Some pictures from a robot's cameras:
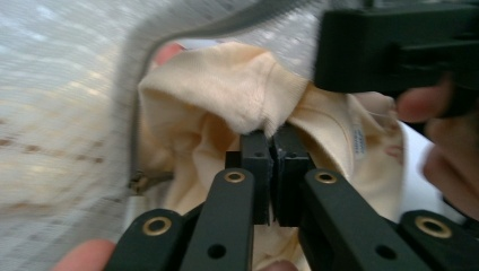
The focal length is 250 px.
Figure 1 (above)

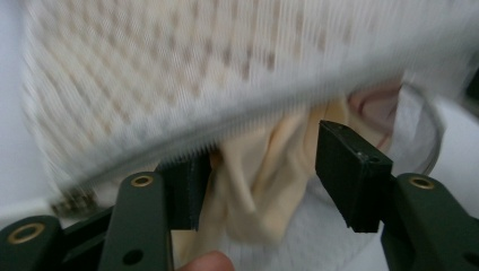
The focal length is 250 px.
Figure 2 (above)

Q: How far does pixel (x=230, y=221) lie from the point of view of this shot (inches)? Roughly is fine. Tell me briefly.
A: Pixel (x=230, y=221) sits 4 inches from the camera.
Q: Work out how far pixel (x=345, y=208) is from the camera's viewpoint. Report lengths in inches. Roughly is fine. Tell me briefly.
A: Pixel (x=345, y=208) is at a depth of 3 inches.
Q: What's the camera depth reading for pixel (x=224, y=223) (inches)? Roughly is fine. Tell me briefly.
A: The camera's distance to pixel (x=224, y=223) comes out to 4 inches.
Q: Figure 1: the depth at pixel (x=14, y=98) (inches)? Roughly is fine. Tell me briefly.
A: The image puts pixel (x=14, y=98) at a depth of 6 inches.
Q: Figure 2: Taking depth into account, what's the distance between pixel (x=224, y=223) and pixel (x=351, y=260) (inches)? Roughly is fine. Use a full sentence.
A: The real-world distance between pixel (x=224, y=223) and pixel (x=351, y=260) is approximately 3 inches.
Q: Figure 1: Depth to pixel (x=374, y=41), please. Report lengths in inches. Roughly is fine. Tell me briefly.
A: The image puts pixel (x=374, y=41) at a depth of 3 inches.
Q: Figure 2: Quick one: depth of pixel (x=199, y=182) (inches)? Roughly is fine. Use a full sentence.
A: Seen from the camera, pixel (x=199, y=182) lies at a depth of 4 inches.
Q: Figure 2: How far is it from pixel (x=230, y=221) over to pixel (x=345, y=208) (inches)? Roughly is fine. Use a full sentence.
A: Measured in 3D, the distance from pixel (x=230, y=221) to pixel (x=345, y=208) is 2 inches.
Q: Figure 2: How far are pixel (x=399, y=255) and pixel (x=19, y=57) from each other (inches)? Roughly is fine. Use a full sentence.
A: Measured in 3D, the distance from pixel (x=399, y=255) to pixel (x=19, y=57) is 8 inches.
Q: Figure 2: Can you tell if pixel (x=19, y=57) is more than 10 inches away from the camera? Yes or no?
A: No
